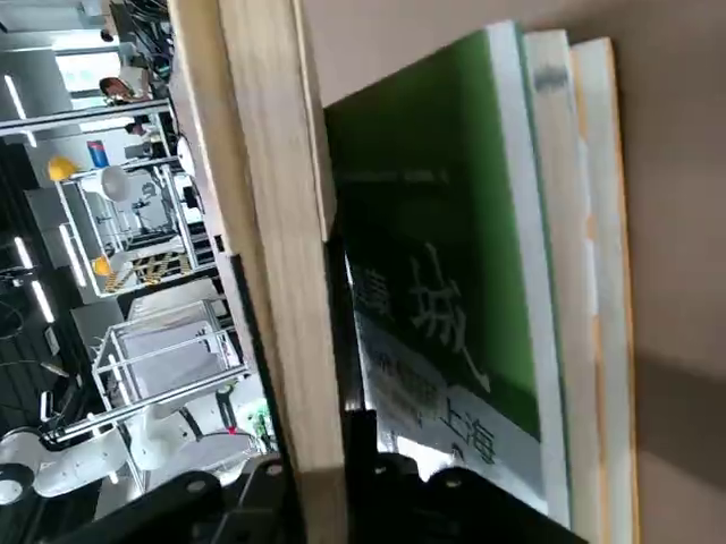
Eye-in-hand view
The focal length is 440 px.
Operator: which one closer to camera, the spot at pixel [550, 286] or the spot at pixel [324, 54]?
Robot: The spot at pixel [550, 286].
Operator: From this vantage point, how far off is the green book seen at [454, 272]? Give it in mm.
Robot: 146 mm.
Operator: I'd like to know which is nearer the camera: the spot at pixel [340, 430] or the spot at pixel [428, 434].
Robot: The spot at pixel [340, 430].
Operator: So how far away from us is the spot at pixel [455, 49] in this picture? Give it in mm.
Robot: 109 mm.
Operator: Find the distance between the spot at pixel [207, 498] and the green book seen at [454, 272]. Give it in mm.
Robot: 96 mm.
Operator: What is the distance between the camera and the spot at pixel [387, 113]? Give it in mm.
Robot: 155 mm.
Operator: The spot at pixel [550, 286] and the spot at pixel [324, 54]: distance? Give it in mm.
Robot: 247 mm.
